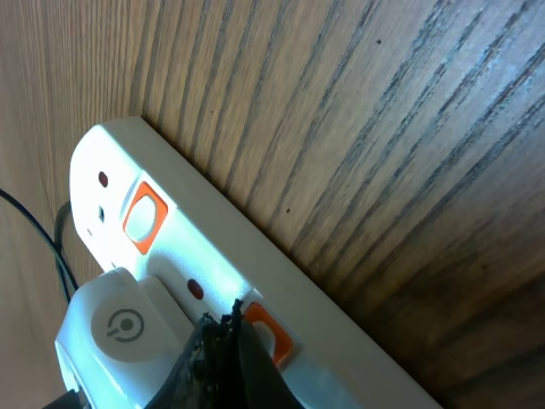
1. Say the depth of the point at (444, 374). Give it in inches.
3.6 in.
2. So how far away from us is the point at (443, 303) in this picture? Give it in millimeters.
86 mm.
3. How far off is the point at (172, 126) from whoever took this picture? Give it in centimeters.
13.2 cm.
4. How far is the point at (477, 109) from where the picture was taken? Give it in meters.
0.069 m.
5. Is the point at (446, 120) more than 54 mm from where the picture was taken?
Yes.
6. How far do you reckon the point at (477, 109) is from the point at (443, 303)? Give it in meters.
0.042 m.
